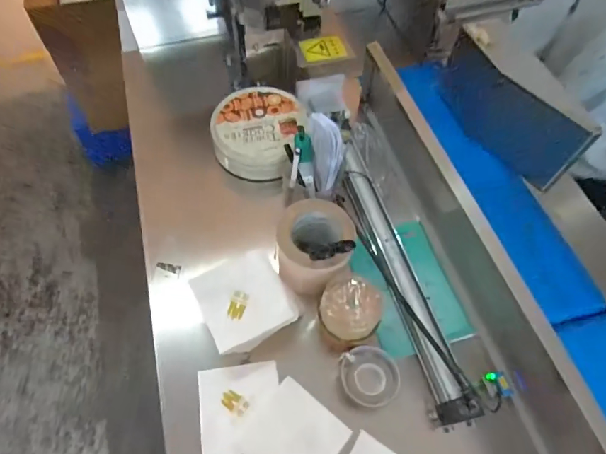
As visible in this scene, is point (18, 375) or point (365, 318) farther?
point (18, 375)

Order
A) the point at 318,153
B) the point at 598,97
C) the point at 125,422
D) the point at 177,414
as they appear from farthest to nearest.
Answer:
the point at 598,97
the point at 125,422
the point at 318,153
the point at 177,414

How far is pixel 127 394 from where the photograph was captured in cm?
125.5

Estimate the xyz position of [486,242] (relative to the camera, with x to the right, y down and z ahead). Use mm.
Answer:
(243, 21, 578)

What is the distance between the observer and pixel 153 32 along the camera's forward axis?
77.15 inches

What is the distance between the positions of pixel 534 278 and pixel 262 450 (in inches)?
22.50

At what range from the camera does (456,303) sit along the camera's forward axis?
682 mm

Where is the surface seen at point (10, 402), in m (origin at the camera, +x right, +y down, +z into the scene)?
(-0.917, 0.550, 1.235)

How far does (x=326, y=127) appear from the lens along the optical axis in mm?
651

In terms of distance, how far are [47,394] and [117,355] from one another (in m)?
0.239

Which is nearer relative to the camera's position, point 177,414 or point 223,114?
point 177,414

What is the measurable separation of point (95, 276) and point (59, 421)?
0.474 meters

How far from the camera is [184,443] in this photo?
1.806ft

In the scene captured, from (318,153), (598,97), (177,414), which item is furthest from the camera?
(598,97)

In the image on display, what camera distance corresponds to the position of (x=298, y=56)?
2.557 feet

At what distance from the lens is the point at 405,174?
810mm

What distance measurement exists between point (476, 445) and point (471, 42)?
67.6 cm

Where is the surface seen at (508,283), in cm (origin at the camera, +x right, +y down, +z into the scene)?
(25.9, 7.2, 55.0)

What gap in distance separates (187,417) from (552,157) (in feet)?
2.391

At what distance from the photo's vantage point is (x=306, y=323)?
0.679 metres

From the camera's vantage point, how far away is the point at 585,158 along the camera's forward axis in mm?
1416

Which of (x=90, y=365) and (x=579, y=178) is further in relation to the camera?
(x=579, y=178)

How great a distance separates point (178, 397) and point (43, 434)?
3.111ft
